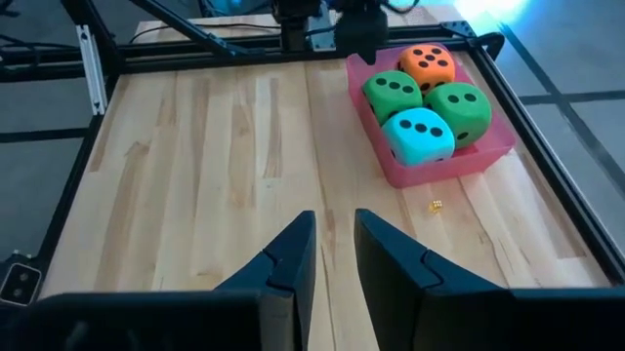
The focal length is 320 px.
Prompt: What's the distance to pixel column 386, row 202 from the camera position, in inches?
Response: approx. 18.5 inches

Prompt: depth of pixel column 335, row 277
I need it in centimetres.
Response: approx. 40.9 centimetres

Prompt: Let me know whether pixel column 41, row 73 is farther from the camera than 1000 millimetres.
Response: no

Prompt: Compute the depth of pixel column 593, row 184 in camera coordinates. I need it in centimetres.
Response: approx. 144.3 centimetres

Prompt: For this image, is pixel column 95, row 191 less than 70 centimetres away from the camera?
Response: yes

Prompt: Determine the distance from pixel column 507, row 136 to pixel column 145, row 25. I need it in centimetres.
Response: approx. 76.6 centimetres

